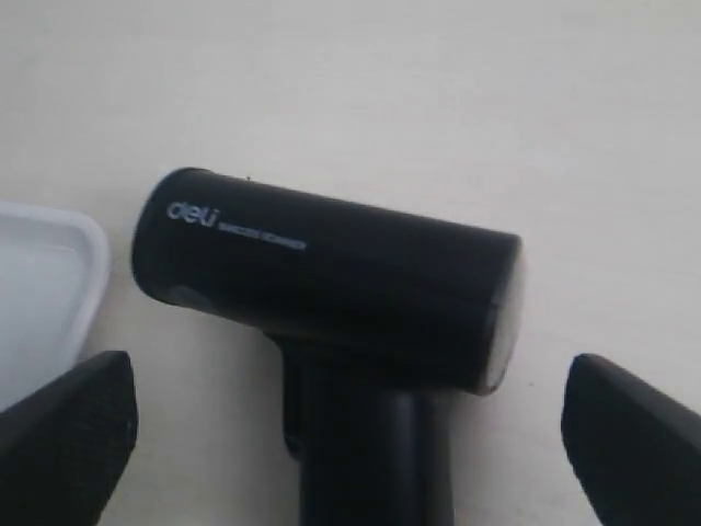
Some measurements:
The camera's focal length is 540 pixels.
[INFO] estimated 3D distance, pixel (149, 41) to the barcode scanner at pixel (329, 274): 23 cm
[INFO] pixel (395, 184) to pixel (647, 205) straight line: 9 cm
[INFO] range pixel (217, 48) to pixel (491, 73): 14 cm
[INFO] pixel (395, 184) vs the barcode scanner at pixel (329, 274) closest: the barcode scanner at pixel (329, 274)
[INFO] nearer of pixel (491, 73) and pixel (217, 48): pixel (491, 73)
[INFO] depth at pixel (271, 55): 26 cm
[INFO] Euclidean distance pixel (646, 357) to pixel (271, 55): 20 cm
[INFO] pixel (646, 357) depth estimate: 16 cm
